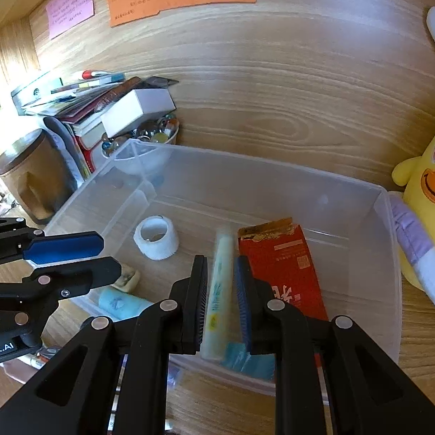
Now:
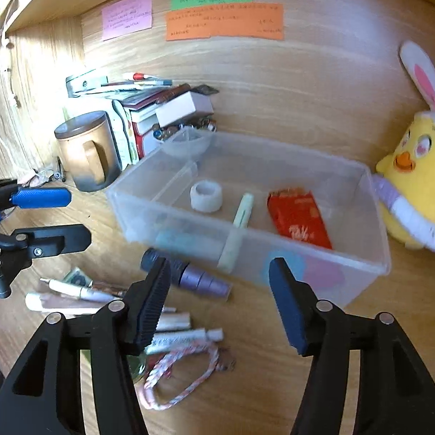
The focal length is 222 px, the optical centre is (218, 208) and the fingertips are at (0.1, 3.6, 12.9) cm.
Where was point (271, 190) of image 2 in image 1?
[245, 221]
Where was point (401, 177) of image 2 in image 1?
[434, 213]
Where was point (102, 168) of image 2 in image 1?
[41, 202]
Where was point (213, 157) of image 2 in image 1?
[174, 171]
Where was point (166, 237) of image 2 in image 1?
[109, 301]
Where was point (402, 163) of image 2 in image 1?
out of view
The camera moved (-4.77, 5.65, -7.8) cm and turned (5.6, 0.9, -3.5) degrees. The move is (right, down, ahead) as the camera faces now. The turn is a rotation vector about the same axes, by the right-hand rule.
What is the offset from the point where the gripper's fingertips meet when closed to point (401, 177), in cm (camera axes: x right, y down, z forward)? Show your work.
Same point in image 1: (434, 213)
Lens distortion: too large to triangulate
Depth by eye ~ 19.0 cm
Right of the camera ~ 21.1 cm
Down from the camera ~ -3.5 cm
From the fingertips = (right, down, depth) - fingertips = (21.1, -3.5, 19.0) - (0.1, 3.6, 12.9) = (21.0, -7.1, 6.1) cm
Between the fingers? no
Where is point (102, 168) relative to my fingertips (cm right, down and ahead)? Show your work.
Same point in image 1: (41, 202)
Lens distortion: too large to triangulate
Depth by eye ~ 27.2 cm
Right of the camera ~ -16.1 cm
Down from the camera ~ -5.4 cm
From the fingertips = (right, down, depth) - fingertips = (-16.1, -5.4, 27.2) - (0.1, 3.6, 12.9) = (-16.2, -9.0, 14.3) cm
Between the fingers? no
